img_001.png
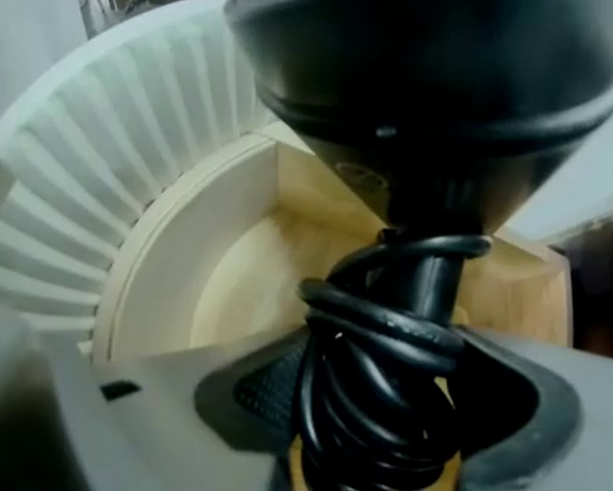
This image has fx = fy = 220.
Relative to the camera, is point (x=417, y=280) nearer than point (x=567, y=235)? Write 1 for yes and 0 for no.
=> 1
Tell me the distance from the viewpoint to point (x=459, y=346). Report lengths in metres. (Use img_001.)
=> 0.074 m.
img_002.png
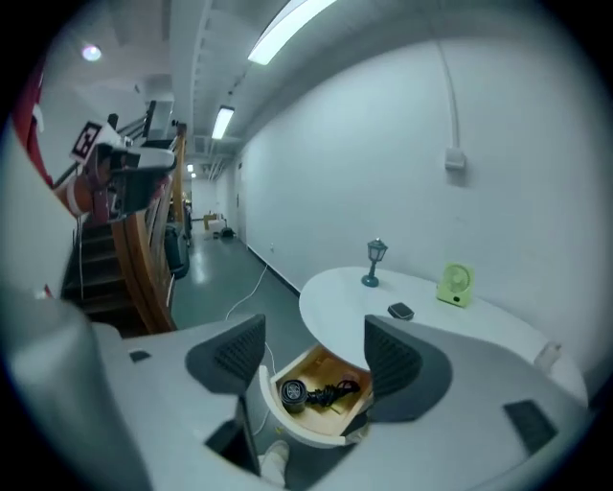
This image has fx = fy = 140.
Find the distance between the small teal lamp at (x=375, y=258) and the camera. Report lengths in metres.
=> 0.533 m.
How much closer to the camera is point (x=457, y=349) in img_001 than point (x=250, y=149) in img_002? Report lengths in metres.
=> 2.242 m.
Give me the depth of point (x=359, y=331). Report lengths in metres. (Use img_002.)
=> 0.341 m.
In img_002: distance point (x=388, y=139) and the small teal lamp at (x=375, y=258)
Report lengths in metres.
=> 0.699 m.
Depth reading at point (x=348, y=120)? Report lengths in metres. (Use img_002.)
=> 0.831 m.
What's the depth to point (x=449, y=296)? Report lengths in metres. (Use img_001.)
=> 0.082 m.
